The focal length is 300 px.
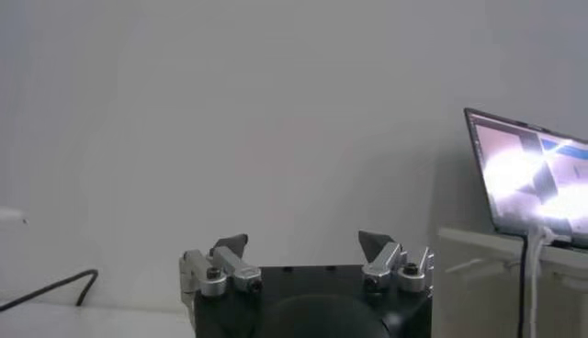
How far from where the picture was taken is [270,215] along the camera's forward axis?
59.0 cm

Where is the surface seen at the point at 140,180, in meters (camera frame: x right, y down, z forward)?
(-0.281, 0.011, 0.542)

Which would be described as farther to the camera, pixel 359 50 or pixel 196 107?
pixel 359 50

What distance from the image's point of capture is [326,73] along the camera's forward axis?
62.8 cm

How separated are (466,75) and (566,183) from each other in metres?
0.32

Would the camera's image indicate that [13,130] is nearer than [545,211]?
Yes

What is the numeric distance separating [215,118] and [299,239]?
0.935 feet

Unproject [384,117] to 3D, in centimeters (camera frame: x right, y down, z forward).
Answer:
(19.1, -12.4, 65.5)

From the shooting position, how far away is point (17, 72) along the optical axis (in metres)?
0.51

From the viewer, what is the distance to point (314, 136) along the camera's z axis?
620 mm

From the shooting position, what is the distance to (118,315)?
19.01 inches

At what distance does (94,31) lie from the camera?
0.53m

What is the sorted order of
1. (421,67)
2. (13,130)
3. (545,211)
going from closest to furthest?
1. (13,130)
2. (545,211)
3. (421,67)

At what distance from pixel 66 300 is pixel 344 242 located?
501mm

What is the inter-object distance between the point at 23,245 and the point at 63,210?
0.08m

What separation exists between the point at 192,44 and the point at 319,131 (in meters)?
0.29

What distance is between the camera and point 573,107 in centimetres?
77.3

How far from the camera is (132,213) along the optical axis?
53.6 cm

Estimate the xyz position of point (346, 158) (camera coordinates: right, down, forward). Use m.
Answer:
(0.105, -0.034, 0.633)

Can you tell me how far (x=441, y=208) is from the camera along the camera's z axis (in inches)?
26.48

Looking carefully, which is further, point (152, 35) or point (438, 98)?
point (438, 98)

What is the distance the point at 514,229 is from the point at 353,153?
31.8 centimetres

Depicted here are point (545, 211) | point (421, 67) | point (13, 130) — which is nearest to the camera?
point (13, 130)
